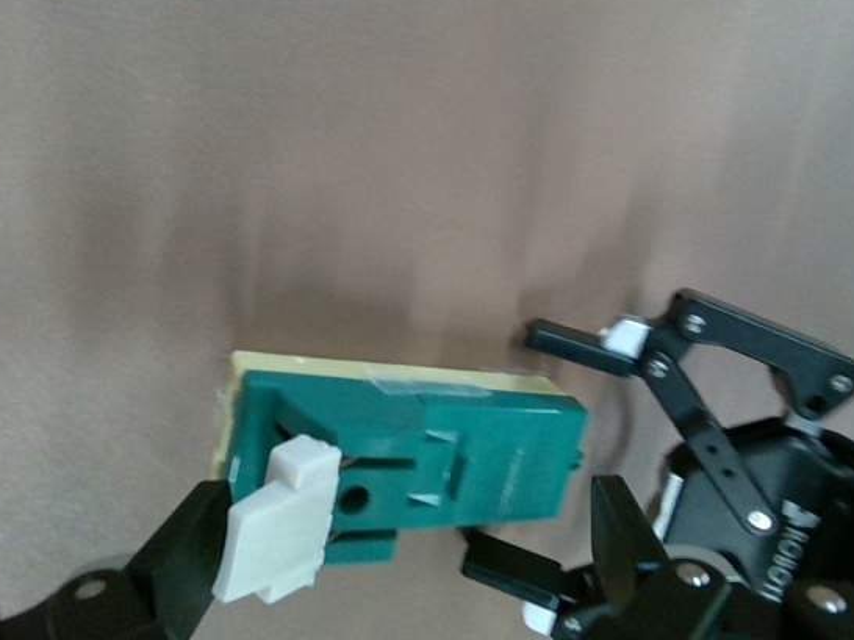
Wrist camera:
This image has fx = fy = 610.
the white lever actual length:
3.8 cm
